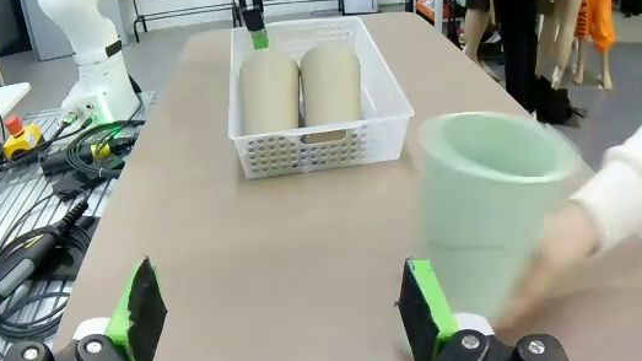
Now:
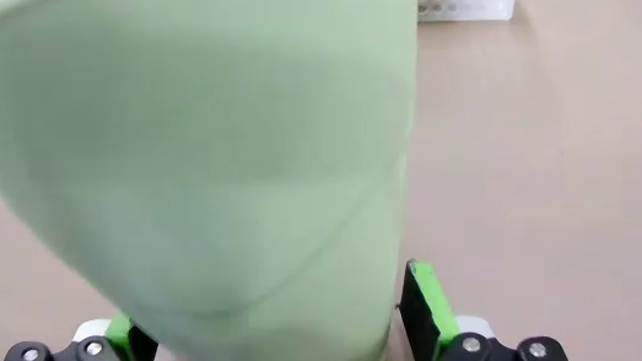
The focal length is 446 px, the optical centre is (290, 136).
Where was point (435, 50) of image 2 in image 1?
[356, 188]
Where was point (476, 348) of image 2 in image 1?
on the gripper
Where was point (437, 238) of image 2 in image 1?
[387, 296]
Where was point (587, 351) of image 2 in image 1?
hidden
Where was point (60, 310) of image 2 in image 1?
out of view
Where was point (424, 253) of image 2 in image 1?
[383, 304]
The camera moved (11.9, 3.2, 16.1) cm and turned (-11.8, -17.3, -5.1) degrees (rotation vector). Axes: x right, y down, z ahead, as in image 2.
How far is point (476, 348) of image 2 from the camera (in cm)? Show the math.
Match in image 1: it moves with the camera, so can't triangulate
Estimated depth ≈ 8.3 cm
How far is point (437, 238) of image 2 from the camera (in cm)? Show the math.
Match in image 1: (387, 296)
Lens distortion: too large to triangulate
Estimated depth ≈ 18.5 cm
